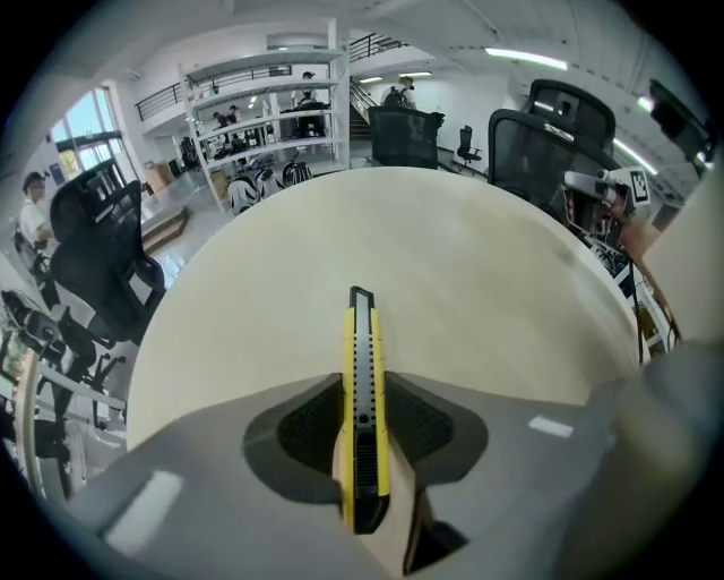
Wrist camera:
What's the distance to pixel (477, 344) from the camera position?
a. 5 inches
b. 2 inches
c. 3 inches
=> a
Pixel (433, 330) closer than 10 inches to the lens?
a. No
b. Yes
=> b
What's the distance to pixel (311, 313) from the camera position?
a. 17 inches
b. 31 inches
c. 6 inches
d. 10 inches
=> c
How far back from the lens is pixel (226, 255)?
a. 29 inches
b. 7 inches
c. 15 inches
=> b
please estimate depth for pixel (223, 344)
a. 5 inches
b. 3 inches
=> a
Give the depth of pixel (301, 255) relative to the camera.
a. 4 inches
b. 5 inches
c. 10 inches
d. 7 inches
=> d
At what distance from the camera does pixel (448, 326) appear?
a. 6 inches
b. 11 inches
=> a
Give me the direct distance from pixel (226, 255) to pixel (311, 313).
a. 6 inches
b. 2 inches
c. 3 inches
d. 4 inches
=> a
